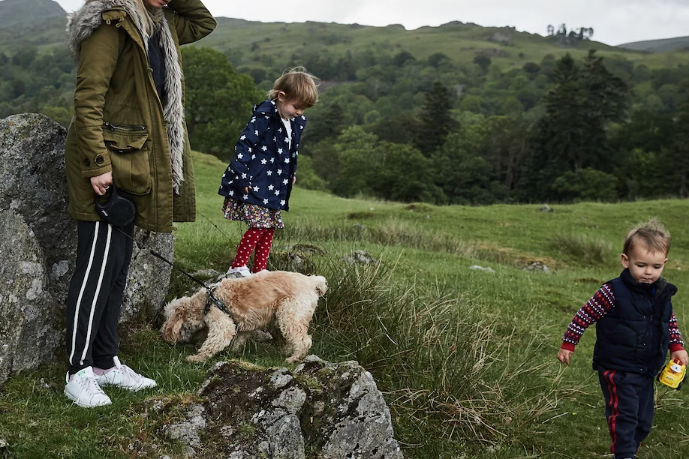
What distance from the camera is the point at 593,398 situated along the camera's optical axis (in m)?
8.21

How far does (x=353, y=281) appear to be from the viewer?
8.28 metres

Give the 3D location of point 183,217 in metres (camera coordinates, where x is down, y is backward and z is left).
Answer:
(-0.12, -6.51, 1.59)

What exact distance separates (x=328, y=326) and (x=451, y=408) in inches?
74.0

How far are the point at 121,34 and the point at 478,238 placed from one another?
60.4 ft

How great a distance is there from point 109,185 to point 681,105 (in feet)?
272

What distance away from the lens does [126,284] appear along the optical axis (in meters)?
6.73

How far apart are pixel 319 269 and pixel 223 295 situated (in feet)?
7.57

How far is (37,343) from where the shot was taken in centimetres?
589

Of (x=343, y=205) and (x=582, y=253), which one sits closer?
(x=582, y=253)

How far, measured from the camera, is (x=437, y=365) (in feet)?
23.1

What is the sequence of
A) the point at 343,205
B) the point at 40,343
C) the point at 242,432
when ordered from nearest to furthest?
the point at 242,432, the point at 40,343, the point at 343,205

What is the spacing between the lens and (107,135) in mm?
5343

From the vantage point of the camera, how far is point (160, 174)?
5.71 metres

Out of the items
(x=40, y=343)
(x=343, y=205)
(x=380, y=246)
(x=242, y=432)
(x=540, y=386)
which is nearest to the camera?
(x=242, y=432)

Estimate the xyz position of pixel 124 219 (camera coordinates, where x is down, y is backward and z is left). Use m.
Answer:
(-0.08, -5.41, 1.83)

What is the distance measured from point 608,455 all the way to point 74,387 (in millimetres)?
4914

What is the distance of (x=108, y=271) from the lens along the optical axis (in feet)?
18.1

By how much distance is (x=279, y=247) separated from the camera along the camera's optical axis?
10257mm

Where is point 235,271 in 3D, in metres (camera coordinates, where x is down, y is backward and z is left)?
(0.51, -8.02, 1.32)

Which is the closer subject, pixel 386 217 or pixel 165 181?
pixel 165 181

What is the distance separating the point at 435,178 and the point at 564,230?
186 feet
